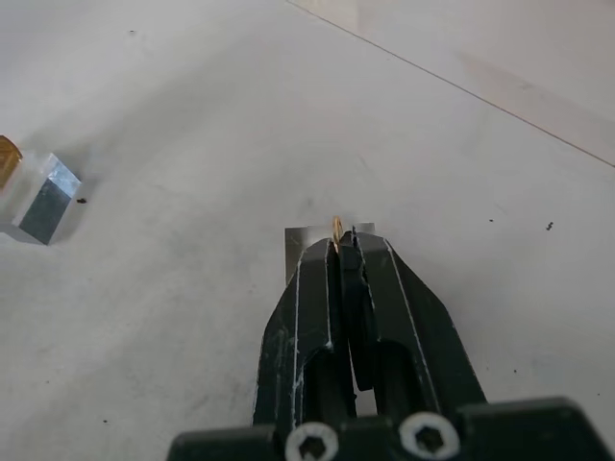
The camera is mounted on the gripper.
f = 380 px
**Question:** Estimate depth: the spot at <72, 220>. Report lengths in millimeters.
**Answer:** 134 millimetres

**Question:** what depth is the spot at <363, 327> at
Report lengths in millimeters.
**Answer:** 69 millimetres

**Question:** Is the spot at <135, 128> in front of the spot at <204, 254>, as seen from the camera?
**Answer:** Nope

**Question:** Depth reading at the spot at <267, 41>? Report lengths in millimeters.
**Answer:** 183 millimetres

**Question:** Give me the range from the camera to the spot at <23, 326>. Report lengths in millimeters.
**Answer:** 115 millimetres

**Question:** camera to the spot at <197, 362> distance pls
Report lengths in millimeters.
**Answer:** 113 millimetres

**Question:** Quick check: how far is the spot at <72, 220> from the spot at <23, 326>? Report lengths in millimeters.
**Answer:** 38 millimetres

